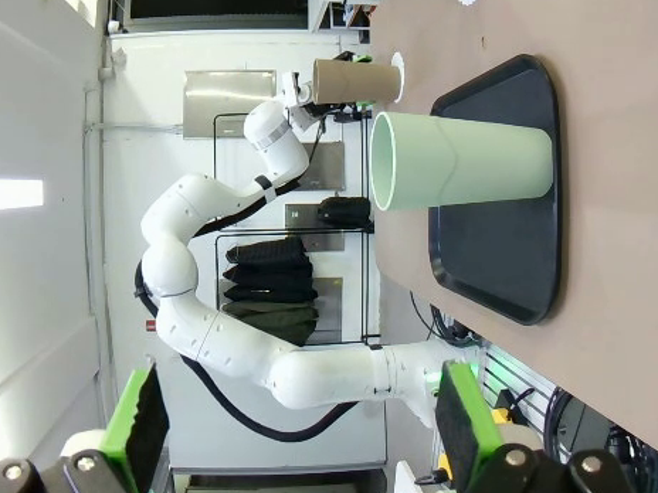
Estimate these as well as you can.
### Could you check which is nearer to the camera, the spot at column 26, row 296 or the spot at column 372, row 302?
Closer: the spot at column 26, row 296

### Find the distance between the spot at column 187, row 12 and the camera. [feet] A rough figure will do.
Close to 14 feet.

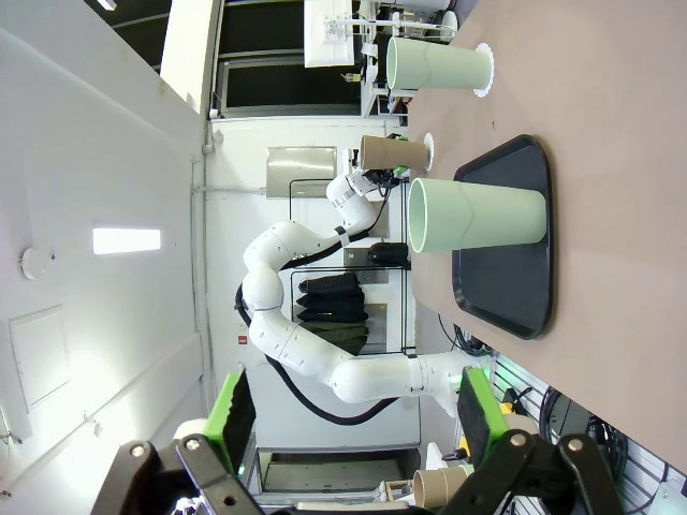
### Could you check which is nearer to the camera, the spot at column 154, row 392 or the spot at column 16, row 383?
Closer: the spot at column 16, row 383

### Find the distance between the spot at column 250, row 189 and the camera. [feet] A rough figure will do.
Close to 15 feet.

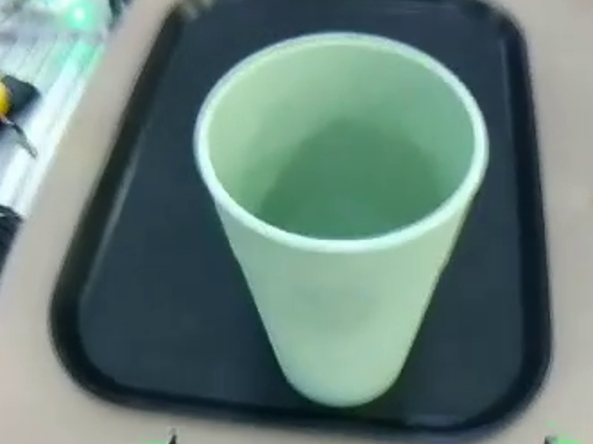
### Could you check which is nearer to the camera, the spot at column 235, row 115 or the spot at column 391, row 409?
Closer: the spot at column 235, row 115

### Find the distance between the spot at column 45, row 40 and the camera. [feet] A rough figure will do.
Close to 2 feet.

